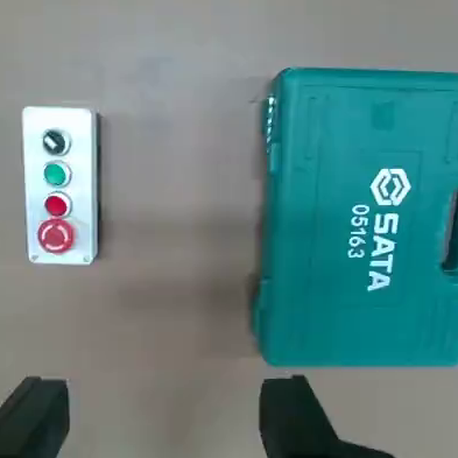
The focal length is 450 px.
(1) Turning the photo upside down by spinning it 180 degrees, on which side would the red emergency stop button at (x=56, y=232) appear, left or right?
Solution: Right
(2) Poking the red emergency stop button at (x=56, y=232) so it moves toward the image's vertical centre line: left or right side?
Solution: Left
